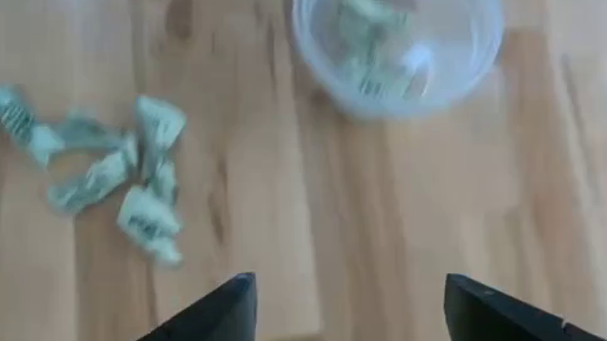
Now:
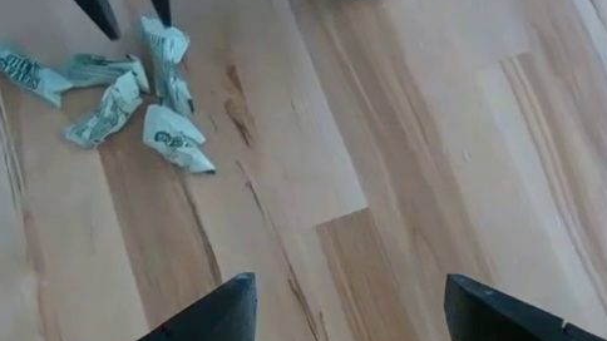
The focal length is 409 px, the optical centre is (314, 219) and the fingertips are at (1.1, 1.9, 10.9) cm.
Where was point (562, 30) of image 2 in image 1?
[556, 194]
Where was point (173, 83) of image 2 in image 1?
[160, 168]
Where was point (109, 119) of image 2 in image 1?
[91, 191]
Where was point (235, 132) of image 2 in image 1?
[210, 226]
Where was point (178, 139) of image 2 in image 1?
[152, 227]
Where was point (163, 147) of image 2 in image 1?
[136, 231]
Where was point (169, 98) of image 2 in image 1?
[155, 181]
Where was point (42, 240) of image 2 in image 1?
out of view
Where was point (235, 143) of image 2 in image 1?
[208, 237]
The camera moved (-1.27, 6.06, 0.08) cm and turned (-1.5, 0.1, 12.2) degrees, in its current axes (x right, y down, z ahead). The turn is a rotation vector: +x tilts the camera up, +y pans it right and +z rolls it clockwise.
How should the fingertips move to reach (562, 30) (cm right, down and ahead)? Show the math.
In image 1: (556, 194)
Lens distortion: small
Corrected for the turn = (556, 194) rotated by (1.5, -0.1, -12.2) degrees = (544, 133)
Disparity in y = 133 - 30 = 103 px
Pixels from centre = 133 - 219 = -86 px
Depth = (focal length * move down - pixels from centre * move ahead) / disparity = (409 * 6.06 - (-86) * 0.08) / 103 = (2478.54 - (-6.88)) / 103 = 2485.42 / 103 = 24.1 cm
Right of the camera ≈ 14.8 cm
Down from the camera ≈ -11.4 cm
Offset = (right, down, depth) - fingertips = (14.8, -11.4, 24.1) - (1.1, 1.9, 10.9) = (13.7, -13.3, 13.2) cm
If I closed now, would that point be between the fingertips? no
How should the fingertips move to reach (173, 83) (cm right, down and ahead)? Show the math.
In image 1: (160, 168)
Lens distortion: small
Corrected for the turn = (160, 168) rotated by (1.5, -0.1, -12.2) degrees = (150, 191)
Disparity in y = 191 - 83 = 108 px
Pixels from centre = 191 - 219 = -28 px
Depth = (focal length * move down - pixels from centre * move ahead) / disparity = (409 * 6.06 - (-28) * 0.08) / 108 = (2478.54 - (-2.24)) / 108 = 2480.78 / 108 = 23.0 cm
Right of the camera = (x - centre x) * depth / focal length = (173 - 314) * 23.0 / 409 = -7.9 cm
Down from the camera = (y - centre y) * depth / focal length = (83 - 219) * 23.0 / 409 = -7.6 cm
Offset = (right, down, depth) - fingertips = (-7.9, -7.6, 23.0) - (1.1, 1.9, 10.9) = (-9.0, -9.5, 12.1) cm
If I closed now, would that point be between the fingertips? no
